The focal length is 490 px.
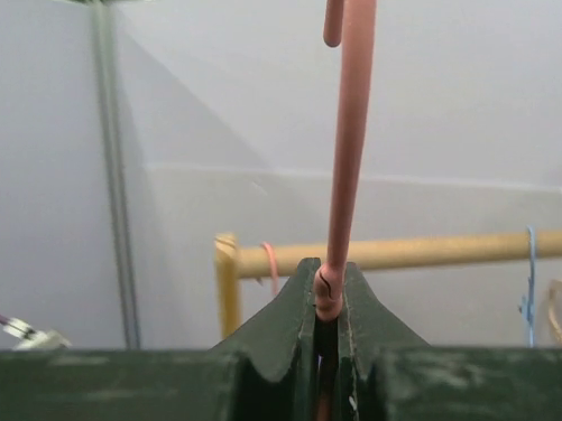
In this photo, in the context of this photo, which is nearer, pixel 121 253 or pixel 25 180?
pixel 25 180

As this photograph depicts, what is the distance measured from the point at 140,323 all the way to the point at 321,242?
539 mm

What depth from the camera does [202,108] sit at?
0.964 metres

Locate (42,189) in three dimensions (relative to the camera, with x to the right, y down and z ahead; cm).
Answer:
(-45.5, -4.0, 98.7)

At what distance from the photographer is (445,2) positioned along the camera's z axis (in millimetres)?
698

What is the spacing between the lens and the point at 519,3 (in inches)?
25.41

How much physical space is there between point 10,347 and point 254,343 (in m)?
1.028

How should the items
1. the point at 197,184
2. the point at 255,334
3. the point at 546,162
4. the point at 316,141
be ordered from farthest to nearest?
the point at 197,184
the point at 316,141
the point at 546,162
the point at 255,334

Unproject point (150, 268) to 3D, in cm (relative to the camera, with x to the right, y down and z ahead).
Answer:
(-28.7, 12.9, 112.6)

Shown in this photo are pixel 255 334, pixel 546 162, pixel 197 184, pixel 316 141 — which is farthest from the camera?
pixel 197 184

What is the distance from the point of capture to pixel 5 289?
0.942 metres

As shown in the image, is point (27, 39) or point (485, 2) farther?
point (27, 39)

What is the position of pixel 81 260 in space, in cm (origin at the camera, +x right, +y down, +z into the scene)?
(-41.6, 10.5, 107.2)

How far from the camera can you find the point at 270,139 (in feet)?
2.943

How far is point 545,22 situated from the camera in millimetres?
632

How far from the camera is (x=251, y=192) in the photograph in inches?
37.09

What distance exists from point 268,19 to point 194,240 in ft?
1.529

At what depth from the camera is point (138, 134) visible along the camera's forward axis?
1.065m

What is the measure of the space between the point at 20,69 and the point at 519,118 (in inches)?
34.13

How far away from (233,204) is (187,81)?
25.5cm

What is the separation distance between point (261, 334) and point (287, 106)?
0.804 meters

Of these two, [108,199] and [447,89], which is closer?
[447,89]

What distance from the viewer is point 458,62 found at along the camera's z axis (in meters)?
0.704
